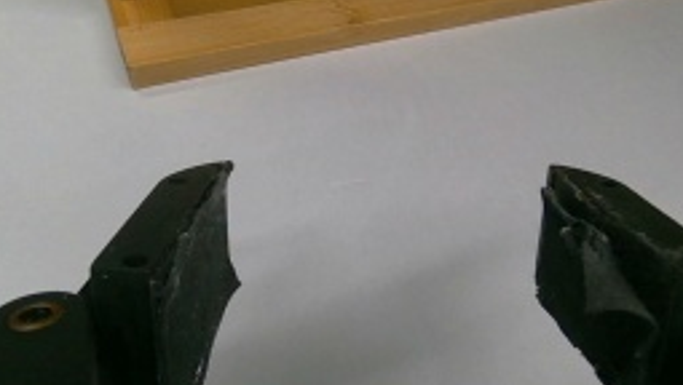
Of the two, the point at x=395, y=260 and the point at x=620, y=279, which one is farther back?
point at x=395, y=260

camera to the point at x=670, y=252 distance pls
In cm, please. Digits only.
7.3

What distance is the point at x=464, y=356 from the camera at (cm)? Digits only.
14.8

How far off is the point at x=526, y=196 from whoever took this picture (cm)? Digits only.
18.2

What distance is the point at x=151, y=4 from the camera at (cm)? Digits only.
20.3

